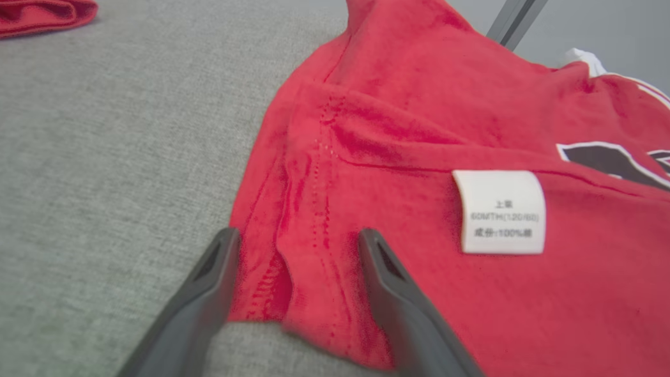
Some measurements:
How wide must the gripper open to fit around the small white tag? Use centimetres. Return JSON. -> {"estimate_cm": 2.7}
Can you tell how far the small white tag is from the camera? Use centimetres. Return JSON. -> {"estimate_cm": 10.3}
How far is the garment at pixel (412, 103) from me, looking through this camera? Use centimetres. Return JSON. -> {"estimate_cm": 14.3}
